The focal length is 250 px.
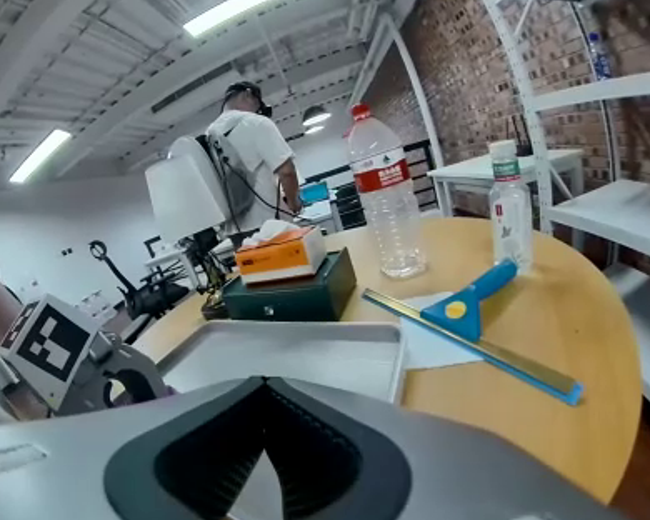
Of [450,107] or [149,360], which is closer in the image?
[149,360]

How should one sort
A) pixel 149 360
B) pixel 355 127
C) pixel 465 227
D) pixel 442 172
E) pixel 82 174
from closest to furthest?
1. pixel 149 360
2. pixel 355 127
3. pixel 465 227
4. pixel 442 172
5. pixel 82 174

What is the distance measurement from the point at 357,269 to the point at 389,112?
3915mm

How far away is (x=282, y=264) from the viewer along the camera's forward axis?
0.43 meters

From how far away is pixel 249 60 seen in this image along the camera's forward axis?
2651 mm

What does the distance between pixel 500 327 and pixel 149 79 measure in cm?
360.4

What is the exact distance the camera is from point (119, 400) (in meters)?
0.27

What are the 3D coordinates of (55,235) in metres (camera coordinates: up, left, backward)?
(0.349, 3.724, -2.287)

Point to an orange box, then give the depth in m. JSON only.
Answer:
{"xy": [279, 270], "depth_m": 0.434}

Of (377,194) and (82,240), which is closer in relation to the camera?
(377,194)

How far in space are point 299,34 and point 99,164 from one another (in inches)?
149.82

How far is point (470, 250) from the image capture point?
19.31 inches

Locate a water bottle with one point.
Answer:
[382, 214]

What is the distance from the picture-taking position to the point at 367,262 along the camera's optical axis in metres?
0.60

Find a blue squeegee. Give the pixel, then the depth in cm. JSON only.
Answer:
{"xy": [474, 305], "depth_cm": 29.8}

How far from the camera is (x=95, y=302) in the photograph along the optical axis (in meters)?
2.68

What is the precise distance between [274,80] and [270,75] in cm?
10.0

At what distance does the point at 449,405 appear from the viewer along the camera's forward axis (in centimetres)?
21.7

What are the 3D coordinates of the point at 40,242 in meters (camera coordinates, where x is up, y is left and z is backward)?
(0.241, 3.761, -2.060)

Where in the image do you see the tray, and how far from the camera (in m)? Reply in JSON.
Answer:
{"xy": [289, 355], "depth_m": 0.336}

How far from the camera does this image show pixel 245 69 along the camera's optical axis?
110.66 inches
